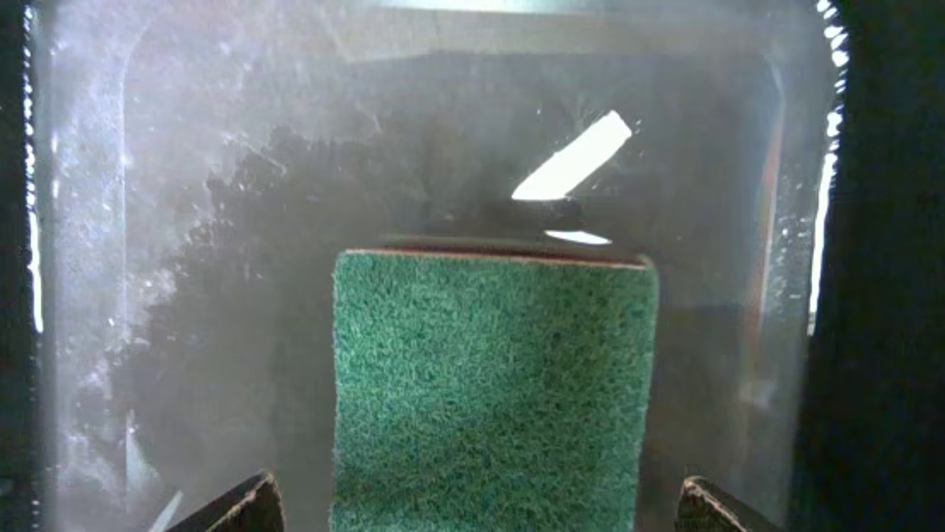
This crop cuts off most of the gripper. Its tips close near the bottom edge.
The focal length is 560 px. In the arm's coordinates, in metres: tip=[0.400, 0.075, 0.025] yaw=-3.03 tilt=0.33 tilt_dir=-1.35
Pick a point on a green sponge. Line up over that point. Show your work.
Green sponge: pixel (490, 425)
Where the gripper would land: (475, 507)
Error right in the picture ≈ 0.003 m
Error up in the picture ≈ 0.015 m
Picture right, in the arm's axes = (cos(yaw), sin(yaw)) = (cos(-3.03), sin(-3.03)) = (-0.994, -0.111)
Picture up, in the arm's axes = (-sin(yaw), cos(yaw)) = (0.111, -0.994)
Move = error right × picture right + error up × picture up = 0.003 × (-0.994, -0.111) + 0.015 × (0.111, -0.994) = (-0.001, -0.015) m
Target = tip + move = (0.400, 0.075) + (-0.001, -0.015) = (0.399, 0.060) m
Distance to move = √((-0.001)² + (-0.015)²) = 0.015 m
Lined up already (within 0.02 m)? 0.015 < 0.02, so yes
